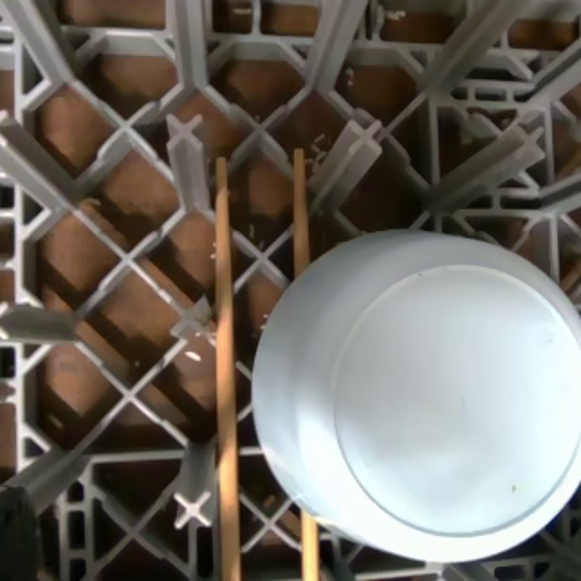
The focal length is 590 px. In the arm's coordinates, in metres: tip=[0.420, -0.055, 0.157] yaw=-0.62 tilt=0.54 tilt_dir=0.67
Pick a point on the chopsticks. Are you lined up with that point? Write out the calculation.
Chopsticks: at (222, 361)
Where the gripper would land: (262, 451)
Offset right in the picture ≈ -0.014 m
Offset up in the picture ≈ 0.032 m
Picture right, in the arm's axes = (cos(yaw), sin(yaw)) = (cos(-0.62), sin(-0.62)) = (0.814, -0.581)
Picture up, in the arm's axes = (-sin(yaw), cos(yaw)) = (0.581, 0.814)
Move = offset right × picture right + offset up × picture up = -0.014 × (0.814, -0.581) + 0.032 × (0.581, 0.814) = (0.007, 0.034) m
Goal = tip + move = (0.420, -0.055) + (0.007, 0.034) = (0.427, -0.021) m
Distance to move = √(0.007² + 0.034²) = 0.035 m
Lined up (within 0.02 m)? 0.035 ≥ 0.02, so no
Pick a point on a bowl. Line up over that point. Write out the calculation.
Bowl: at (428, 390)
Where the gripper would land: (262, 451)
Offset right in the picture ≈ 0.045 m
Offset up in the picture ≈ 0.023 m
Picture right, in the arm's axes = (cos(yaw), sin(yaw)) = (cos(-0.62), sin(-0.62)) = (0.814, -0.581)
Picture up, in the arm's axes = (-sin(yaw), cos(yaw)) = (0.581, 0.814)
Move = offset right × picture right + offset up × picture up = 0.045 × (0.814, -0.581) + 0.023 × (0.581, 0.814) = (0.050, -0.007) m
Goal = tip + move = (0.420, -0.055) + (0.050, -0.007) = (0.470, -0.062) m
Distance to move = √(0.050² + (-0.007)²) = 0.050 m
Lined up to begin with (within 0.02 m)? 0.050 ≥ 0.02, so no
